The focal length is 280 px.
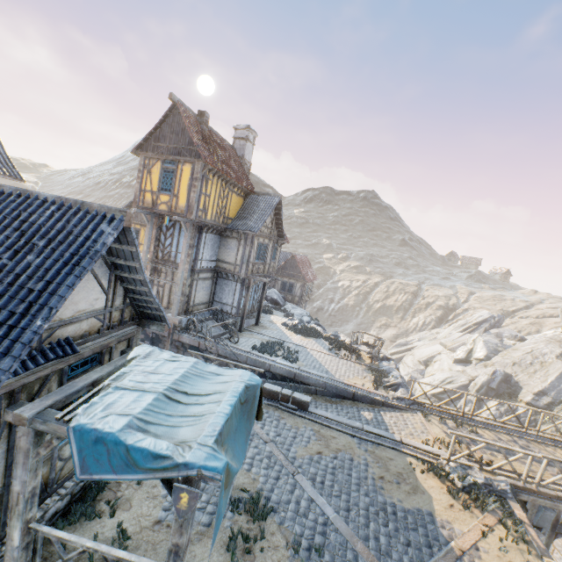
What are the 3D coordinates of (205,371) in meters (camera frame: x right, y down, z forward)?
(-1.83, 2.22, 6.86)

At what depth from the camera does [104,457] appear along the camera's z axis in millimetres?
4223

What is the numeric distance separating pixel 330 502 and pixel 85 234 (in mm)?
8704

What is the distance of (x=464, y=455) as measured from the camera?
9750 millimetres

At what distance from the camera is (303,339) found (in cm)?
2128

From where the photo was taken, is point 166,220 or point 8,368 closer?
point 8,368

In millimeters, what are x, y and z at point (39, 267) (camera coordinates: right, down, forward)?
(-4059, -228, 4715)

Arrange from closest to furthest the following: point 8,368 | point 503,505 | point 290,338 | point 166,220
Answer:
1. point 8,368
2. point 503,505
3. point 166,220
4. point 290,338

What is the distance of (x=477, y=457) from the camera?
10.7 m

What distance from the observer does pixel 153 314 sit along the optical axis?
314 inches

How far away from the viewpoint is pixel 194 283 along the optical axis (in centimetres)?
1775

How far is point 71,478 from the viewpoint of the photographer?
6285mm

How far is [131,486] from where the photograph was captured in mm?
6832

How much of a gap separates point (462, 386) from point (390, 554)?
3159 cm

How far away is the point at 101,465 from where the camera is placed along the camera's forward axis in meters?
4.24

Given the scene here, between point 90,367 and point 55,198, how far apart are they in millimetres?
3608

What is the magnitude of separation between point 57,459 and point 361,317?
57.0 metres

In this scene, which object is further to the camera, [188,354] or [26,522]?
[188,354]

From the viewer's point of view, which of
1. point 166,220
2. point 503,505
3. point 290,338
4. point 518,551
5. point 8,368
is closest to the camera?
point 8,368

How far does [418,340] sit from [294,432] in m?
45.4

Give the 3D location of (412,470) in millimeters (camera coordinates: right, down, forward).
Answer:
(4413, 6361, 9445)

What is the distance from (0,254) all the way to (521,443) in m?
18.8

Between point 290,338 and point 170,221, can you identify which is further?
point 290,338
